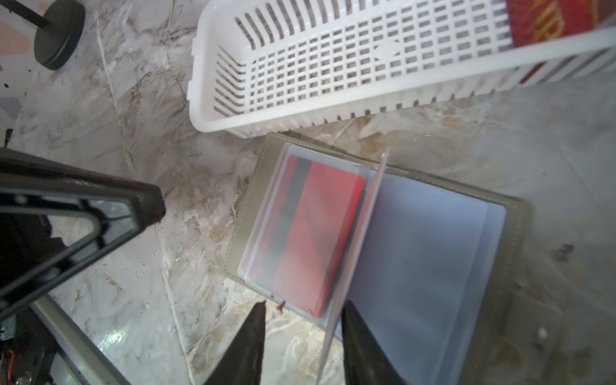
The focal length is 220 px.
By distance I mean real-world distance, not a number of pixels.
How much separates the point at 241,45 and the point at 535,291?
0.827 ft

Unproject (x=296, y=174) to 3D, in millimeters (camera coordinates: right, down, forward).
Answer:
(-5, -11, 151)

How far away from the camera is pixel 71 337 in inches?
9.14

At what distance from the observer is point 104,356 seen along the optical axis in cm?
21.1

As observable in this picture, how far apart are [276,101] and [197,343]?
19.2 centimetres

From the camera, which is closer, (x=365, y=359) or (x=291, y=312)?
(x=365, y=359)

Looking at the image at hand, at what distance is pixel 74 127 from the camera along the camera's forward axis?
0.998 feet

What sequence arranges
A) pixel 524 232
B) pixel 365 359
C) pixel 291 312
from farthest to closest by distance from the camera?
pixel 291 312, pixel 524 232, pixel 365 359

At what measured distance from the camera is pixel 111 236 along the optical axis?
8.2cm

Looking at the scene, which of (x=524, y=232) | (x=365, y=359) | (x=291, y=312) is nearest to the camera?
(x=365, y=359)

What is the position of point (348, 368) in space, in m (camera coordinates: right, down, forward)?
(0.017, 0.064, 0.083)

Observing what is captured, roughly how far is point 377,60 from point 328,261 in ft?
0.439

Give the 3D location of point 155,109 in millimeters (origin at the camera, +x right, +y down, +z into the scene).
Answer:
(-166, -85, 241)

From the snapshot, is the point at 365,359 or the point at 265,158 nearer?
the point at 365,359

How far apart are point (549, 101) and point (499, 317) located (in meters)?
0.108

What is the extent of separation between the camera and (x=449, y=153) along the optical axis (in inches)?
5.04

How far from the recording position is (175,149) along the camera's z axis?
21.8 centimetres

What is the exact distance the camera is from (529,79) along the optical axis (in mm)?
111

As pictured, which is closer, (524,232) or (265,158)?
(524,232)

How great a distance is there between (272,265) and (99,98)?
33.6 cm

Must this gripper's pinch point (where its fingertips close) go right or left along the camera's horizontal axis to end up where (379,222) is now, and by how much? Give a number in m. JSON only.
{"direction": "right", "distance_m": 0.046}

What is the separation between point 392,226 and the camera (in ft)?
0.427

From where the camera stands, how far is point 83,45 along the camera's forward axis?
333mm

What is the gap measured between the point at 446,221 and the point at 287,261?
9.7 centimetres

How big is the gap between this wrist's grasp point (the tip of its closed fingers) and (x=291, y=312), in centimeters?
6.0

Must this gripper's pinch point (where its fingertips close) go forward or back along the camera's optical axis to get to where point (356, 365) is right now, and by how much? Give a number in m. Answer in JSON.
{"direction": "back", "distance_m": 0.023}

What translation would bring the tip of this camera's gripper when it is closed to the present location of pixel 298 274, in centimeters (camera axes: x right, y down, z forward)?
(-0.4, -0.1, 4.4)
